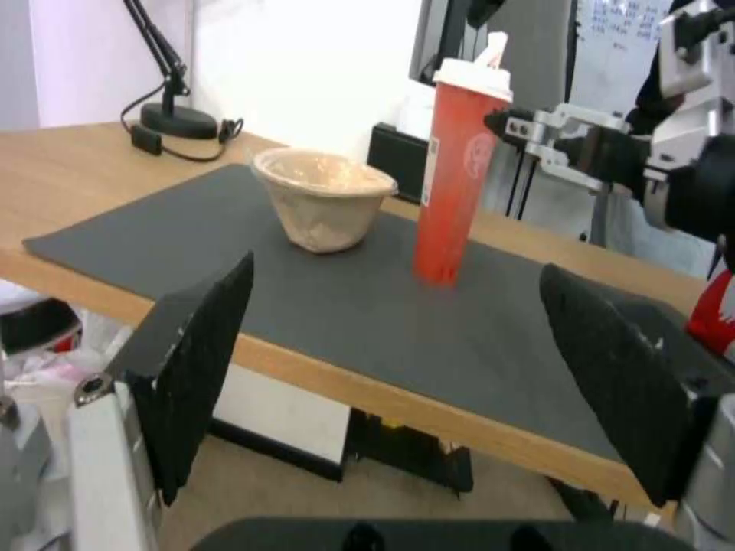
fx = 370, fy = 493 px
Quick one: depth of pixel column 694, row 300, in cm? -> Around 66.0 centimeters.
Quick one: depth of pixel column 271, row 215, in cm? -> Around 48.7 centimeters.
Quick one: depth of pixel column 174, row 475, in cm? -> Around 8.5 centimeters.
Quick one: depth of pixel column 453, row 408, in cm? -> Around 26.8 centimeters.
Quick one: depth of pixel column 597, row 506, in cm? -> Around 128.4 centimeters.
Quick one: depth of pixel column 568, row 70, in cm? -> Around 169.7 centimeters.
